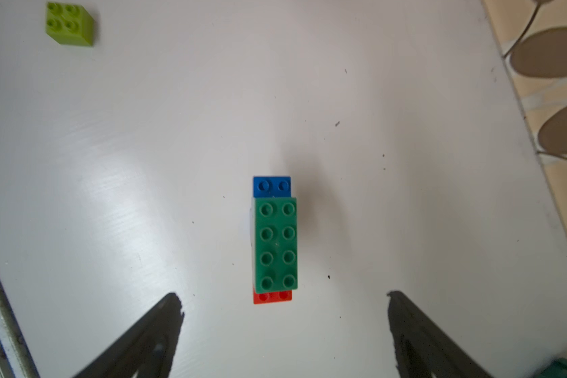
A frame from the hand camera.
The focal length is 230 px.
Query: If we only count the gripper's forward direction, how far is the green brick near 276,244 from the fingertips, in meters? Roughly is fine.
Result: ~0.05 meters
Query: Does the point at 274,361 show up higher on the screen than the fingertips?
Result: no
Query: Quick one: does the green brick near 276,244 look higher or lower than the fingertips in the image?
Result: higher
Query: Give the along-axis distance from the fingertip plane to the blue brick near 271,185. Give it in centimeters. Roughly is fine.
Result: ~8 centimeters
